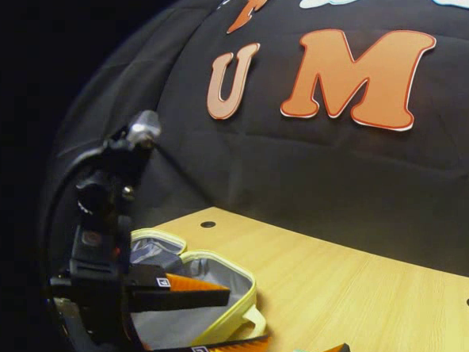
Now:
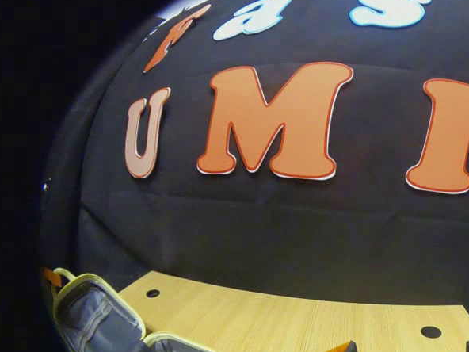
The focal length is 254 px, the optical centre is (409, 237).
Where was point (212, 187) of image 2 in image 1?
[291, 129]
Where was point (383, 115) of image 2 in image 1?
[464, 80]
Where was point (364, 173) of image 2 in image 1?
[439, 130]
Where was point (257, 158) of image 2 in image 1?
[340, 106]
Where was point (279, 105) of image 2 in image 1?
[365, 63]
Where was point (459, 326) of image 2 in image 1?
out of view
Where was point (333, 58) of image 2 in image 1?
[416, 28]
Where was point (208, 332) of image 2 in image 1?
[253, 263]
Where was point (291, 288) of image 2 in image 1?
[349, 236]
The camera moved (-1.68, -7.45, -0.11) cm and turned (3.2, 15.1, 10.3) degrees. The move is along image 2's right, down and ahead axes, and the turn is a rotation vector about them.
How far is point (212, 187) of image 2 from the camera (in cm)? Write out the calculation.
Match in image 1: (291, 129)
Lens distortion: too large to triangulate
Estimated depth ~ 46.2 cm
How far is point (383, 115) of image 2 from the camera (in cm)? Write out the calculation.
Match in image 1: (464, 80)
Lens distortion: too large to triangulate
Estimated depth ~ 46.7 cm
